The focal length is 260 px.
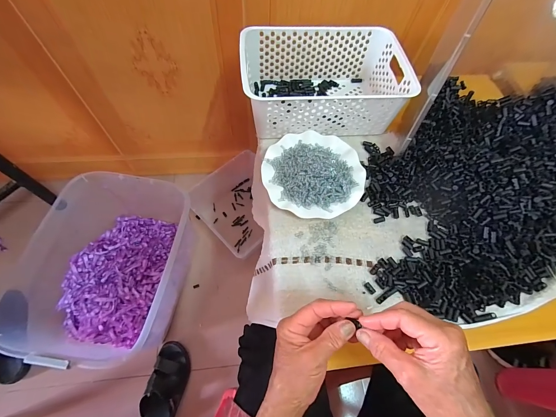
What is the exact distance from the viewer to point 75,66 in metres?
0.623

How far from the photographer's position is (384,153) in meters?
0.528

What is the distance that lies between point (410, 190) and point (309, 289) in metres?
0.258

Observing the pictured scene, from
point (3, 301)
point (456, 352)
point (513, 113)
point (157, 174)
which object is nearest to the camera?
point (456, 352)

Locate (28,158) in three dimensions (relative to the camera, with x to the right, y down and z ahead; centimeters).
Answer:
(-82.2, -16.4, 86.8)

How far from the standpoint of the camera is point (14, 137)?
80.1 cm

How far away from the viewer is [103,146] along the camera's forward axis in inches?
35.00

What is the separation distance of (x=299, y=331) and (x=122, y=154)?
92.5cm

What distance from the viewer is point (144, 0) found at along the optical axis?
1.756ft

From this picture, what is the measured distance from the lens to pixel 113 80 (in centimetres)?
66.5

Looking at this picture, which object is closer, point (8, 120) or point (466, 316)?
point (466, 316)

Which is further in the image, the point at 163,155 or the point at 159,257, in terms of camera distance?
the point at 163,155

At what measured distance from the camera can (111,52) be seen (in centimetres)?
60.4

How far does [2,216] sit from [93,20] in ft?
2.598

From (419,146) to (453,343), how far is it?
1.117ft

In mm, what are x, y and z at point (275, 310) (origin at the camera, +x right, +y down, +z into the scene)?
(-4, 156, 401)

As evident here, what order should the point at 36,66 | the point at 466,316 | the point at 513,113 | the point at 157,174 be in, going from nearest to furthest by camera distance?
the point at 466,316 → the point at 513,113 → the point at 36,66 → the point at 157,174

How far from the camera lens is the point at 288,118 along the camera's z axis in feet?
1.575

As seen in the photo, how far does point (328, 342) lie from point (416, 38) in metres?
0.729

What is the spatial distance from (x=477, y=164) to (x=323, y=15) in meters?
0.451

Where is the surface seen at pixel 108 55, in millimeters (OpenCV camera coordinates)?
(-391, -353, 609)

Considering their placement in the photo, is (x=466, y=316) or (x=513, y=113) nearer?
(x=466, y=316)

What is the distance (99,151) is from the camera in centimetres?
91.1
